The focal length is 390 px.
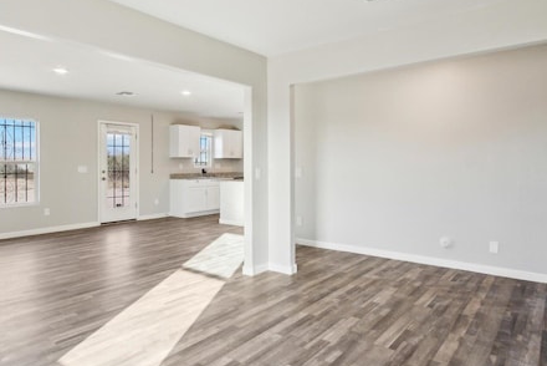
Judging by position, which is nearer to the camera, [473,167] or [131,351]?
[131,351]

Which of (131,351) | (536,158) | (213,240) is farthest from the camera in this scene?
(213,240)

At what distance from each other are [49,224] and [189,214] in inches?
119

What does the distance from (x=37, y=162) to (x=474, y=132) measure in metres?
7.16

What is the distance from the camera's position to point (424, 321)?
3.17 metres

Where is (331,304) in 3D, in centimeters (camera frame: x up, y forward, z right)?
(-108, 353, 51)

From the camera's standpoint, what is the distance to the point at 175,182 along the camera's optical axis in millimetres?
9337

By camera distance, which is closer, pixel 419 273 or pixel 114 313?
pixel 114 313

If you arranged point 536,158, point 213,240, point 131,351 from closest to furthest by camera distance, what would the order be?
point 131,351, point 536,158, point 213,240

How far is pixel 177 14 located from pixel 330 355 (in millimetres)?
2902

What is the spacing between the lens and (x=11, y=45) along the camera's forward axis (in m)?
3.97

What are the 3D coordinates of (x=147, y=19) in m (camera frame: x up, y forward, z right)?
(1.39, 3.18, -1.08)

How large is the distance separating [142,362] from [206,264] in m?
2.41

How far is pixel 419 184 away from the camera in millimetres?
4883

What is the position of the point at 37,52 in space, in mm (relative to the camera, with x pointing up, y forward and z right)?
(1487, 4242, -2699)

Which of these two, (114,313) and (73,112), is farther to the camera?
(73,112)

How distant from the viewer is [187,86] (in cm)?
623

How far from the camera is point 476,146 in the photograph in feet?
14.7

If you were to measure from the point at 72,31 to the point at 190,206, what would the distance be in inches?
265

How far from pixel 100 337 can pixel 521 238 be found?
167 inches

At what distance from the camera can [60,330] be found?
117 inches

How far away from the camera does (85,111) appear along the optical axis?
764 cm

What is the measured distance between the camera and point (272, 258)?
4666 mm
